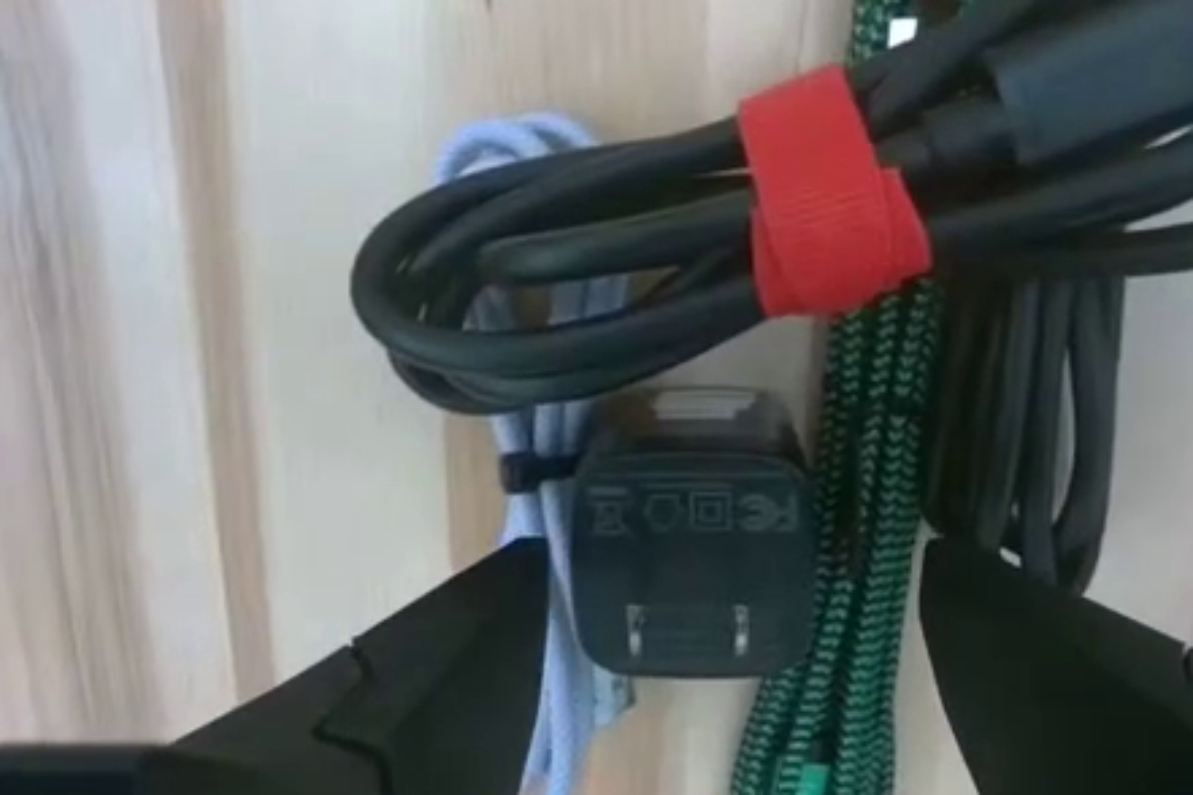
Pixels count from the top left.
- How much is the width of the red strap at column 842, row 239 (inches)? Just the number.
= 0.6
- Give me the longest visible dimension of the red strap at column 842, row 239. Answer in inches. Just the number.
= 1.1
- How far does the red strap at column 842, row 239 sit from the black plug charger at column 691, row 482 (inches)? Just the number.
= 1.3
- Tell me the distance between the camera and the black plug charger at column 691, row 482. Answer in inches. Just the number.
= 4.2
